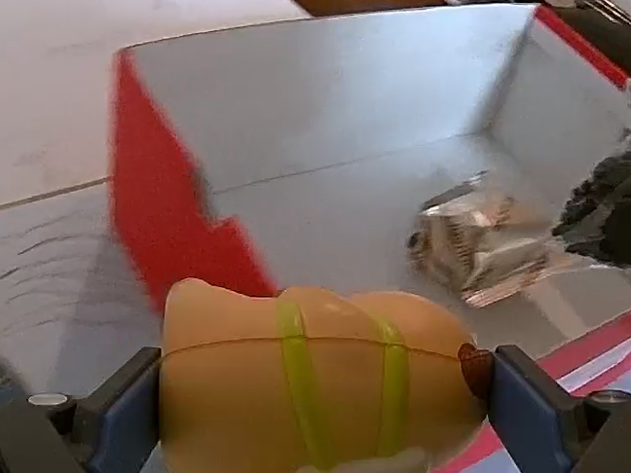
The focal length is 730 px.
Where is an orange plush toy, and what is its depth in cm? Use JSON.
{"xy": [307, 401], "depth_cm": 12.6}
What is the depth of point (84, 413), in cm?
10.4
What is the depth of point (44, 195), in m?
0.39
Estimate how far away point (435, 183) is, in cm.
46.8
